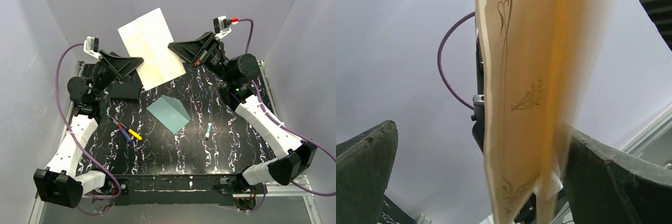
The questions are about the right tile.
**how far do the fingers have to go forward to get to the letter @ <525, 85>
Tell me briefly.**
About 0.3 inches.

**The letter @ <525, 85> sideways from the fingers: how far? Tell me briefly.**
1.0 inches to the right to line up with the letter @ <525, 85>.

